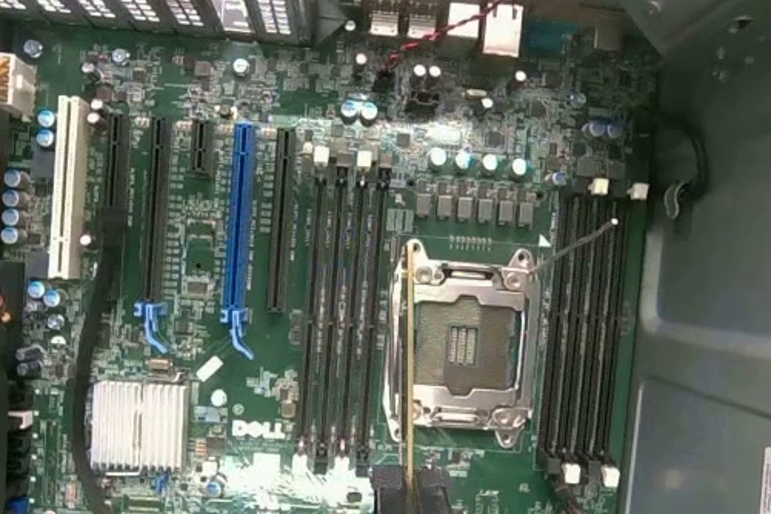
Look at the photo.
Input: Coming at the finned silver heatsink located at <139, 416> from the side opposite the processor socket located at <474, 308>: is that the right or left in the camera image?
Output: Left.
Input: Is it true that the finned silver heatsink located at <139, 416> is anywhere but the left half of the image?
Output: No.
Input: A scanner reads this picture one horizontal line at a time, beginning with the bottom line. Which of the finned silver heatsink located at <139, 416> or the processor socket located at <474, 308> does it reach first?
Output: The finned silver heatsink.
